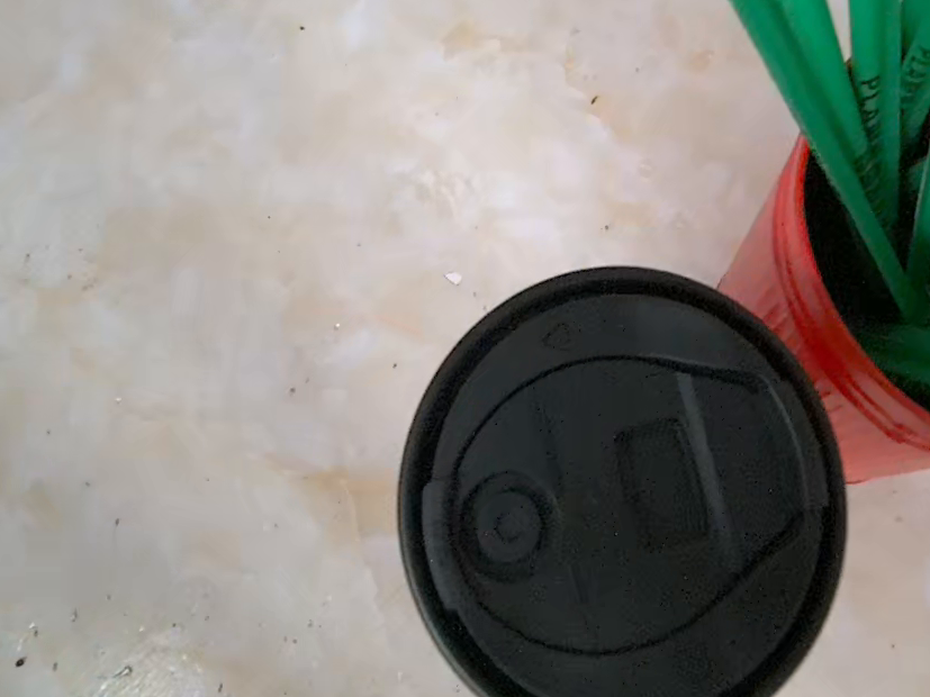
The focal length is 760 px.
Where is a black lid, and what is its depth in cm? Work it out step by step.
Pixel: (620, 470)
Edge pixels: (399, 509), (843, 509)
Size in pixels = 843 − 399 = 444 px
Real size ≈ 8.2 cm
Distance from the camera = focal length × real size ÷ size in pixels = 760 × 8.2 ÷ 444 = 14.0 cm
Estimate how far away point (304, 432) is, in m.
0.327
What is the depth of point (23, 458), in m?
0.327
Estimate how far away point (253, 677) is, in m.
0.306
